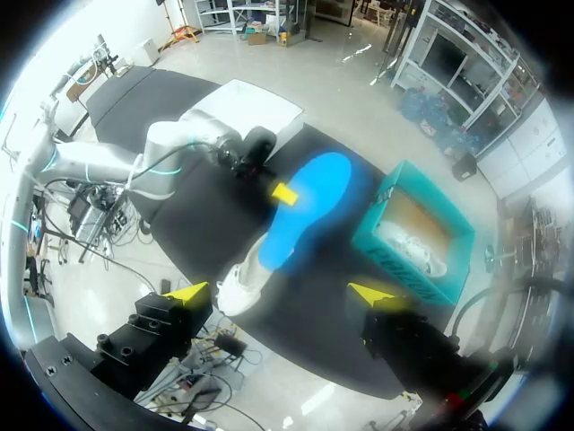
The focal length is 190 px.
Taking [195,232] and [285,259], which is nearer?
[285,259]

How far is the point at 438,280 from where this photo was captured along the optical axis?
16.90 inches

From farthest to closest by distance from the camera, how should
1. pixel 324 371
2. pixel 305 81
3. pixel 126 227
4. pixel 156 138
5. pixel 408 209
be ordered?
pixel 305 81 > pixel 126 227 > pixel 408 209 > pixel 324 371 > pixel 156 138

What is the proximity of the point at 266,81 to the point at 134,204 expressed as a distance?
210.7 centimetres

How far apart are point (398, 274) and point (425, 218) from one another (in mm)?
268

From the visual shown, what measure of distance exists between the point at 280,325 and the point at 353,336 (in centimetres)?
23.7

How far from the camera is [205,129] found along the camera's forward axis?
37.7 centimetres

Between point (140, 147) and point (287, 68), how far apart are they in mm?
2229

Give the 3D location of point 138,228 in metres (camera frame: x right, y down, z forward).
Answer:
(-1.282, 0.095, 1.354)

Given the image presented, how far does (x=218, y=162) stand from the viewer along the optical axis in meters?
0.371

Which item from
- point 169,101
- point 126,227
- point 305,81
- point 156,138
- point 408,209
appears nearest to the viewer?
point 156,138

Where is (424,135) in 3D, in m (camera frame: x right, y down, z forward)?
(1.737, -1.001, 1.639)

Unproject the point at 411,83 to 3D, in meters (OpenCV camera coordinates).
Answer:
(1.751, -1.801, 1.604)

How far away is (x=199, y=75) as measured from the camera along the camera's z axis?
6.631 feet

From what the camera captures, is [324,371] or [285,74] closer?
[324,371]

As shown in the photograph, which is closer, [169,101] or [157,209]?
[157,209]

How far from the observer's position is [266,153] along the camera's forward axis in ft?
1.185

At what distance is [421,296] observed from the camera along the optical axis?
0.477 metres

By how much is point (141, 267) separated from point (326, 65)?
324.4 cm

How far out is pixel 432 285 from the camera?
0.365 meters

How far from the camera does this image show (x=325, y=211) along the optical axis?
12.43 inches

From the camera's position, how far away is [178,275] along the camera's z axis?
124.6cm

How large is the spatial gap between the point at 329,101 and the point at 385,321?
7.276ft
